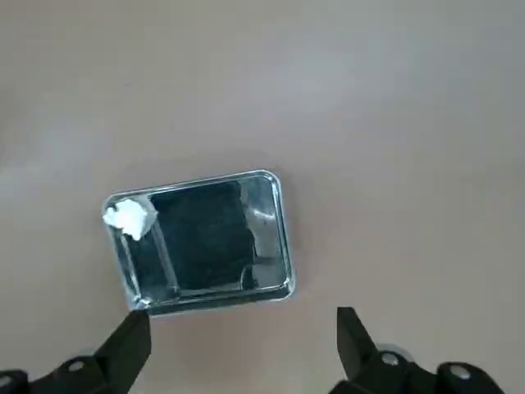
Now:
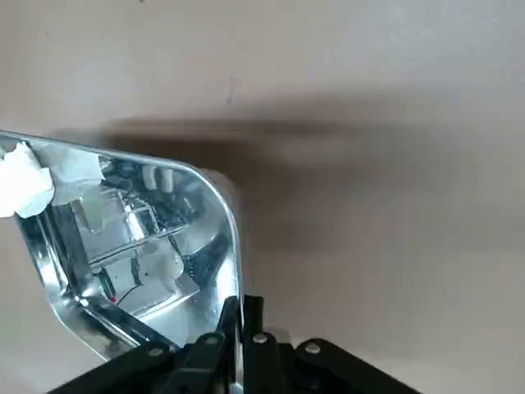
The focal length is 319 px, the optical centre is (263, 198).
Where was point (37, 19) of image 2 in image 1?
[35, 98]
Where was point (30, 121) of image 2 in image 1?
[21, 163]
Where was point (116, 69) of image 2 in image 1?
[91, 122]
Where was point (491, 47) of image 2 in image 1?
[283, 96]
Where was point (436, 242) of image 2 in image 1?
[286, 192]
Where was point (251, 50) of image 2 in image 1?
[174, 106]
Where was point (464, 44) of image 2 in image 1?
[273, 96]
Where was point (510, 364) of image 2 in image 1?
[339, 254]
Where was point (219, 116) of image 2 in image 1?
[159, 142]
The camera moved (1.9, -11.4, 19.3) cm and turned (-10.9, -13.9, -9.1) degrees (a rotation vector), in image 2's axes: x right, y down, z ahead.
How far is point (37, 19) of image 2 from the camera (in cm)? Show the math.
Same point in image 1: (35, 98)
Lens distortion: small
Corrected for the turn = (35, 98) rotated by (10.9, 13.9, 9.1) degrees = (144, 16)
Disparity in x = 144 - 37 = 107 px
Pixels from centre = 144 - 263 = -119 px
Depth = (focal length * move right - pixels from centre * move ahead) / disparity = (319 * 1.9 - (-119) * 19.3) / 107 = (606.1 - (-2296.7)) / 107 = 2902.8 / 107 = 27.1 cm
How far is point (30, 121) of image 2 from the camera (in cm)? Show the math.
Same point in image 1: (21, 163)
Lens distortion: small
Corrected for the turn = (21, 163) rotated by (10.9, 13.9, 9.1) degrees = (130, 79)
Disparity in x = 130 - 30 = 100 px
Pixels from centre = 130 - 263 = -133 px
Depth = (focal length * move right - pixels from centre * move ahead) / disparity = (319 * 1.9 - (-133) * 19.3) / 100 = (606.1 - (-2566.9)) / 100 = 3173 / 100 = 31.7 cm
